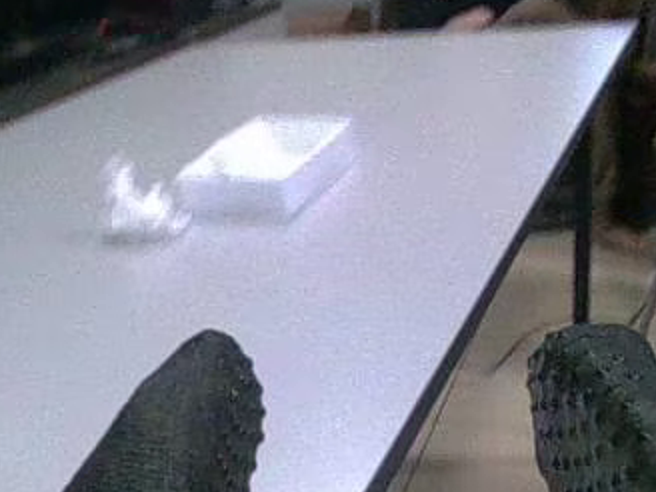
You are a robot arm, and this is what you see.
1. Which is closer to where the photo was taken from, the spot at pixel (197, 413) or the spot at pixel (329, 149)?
The spot at pixel (197, 413)
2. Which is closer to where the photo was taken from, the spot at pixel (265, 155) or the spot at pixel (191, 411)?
The spot at pixel (191, 411)
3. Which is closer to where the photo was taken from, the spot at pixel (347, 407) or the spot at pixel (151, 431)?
The spot at pixel (151, 431)
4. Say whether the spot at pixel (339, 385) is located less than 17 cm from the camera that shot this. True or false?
False
